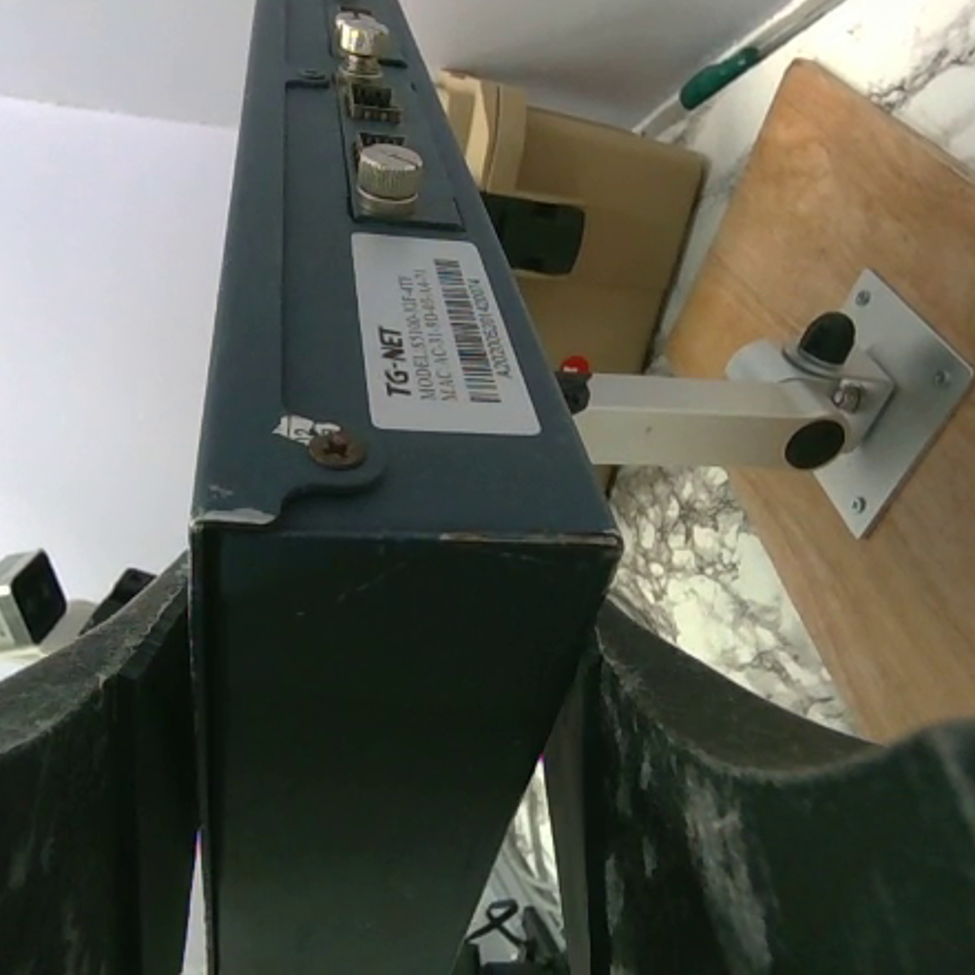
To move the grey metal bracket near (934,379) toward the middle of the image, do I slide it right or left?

left

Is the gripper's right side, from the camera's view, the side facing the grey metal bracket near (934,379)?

yes

